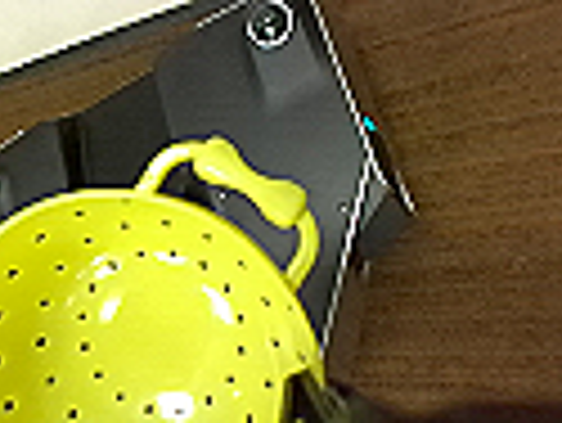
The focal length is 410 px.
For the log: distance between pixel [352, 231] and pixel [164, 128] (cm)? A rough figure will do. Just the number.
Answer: 32
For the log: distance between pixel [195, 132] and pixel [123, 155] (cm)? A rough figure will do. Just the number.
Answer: 15
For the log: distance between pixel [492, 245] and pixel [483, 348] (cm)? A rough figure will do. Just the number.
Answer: 16
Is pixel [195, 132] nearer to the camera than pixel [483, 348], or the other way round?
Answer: pixel [195, 132]
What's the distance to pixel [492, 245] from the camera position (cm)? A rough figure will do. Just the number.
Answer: 65
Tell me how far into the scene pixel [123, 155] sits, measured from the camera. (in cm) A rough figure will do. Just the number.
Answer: 60
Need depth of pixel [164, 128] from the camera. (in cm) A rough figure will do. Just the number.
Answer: 57
